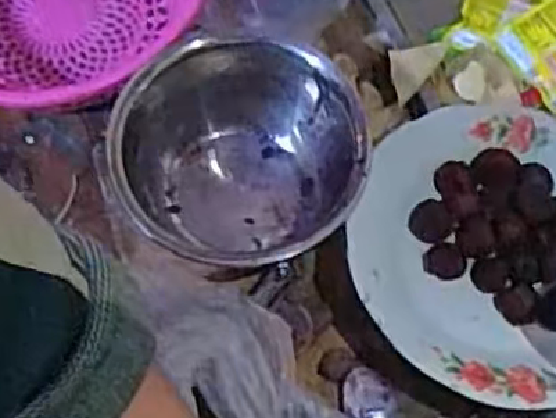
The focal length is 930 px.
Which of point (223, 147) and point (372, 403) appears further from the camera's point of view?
point (223, 147)

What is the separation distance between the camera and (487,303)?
24.66 inches

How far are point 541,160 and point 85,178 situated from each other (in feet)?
1.09

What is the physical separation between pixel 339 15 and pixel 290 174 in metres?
0.13

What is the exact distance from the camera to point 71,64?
0.76 m

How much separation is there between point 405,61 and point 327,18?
0.07 m

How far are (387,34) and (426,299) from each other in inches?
9.82

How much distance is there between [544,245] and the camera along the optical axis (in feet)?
2.07

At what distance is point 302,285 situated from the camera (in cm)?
66.3

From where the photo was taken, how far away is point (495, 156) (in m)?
0.66

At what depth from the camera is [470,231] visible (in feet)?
2.10

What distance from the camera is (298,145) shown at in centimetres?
70.7

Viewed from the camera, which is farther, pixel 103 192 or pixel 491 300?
pixel 103 192

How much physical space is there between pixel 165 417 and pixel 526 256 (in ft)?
0.95

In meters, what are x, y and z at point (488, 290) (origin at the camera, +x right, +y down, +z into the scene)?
(0.140, 0.054, 0.628)

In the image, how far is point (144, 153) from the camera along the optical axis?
66.8 cm

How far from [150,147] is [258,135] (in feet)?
0.29

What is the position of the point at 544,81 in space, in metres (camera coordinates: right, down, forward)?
(0.212, -0.102, 0.750)

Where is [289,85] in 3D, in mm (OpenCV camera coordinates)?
(8, -90, 675)

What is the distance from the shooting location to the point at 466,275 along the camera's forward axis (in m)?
0.63

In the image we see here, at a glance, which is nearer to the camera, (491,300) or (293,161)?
(491,300)
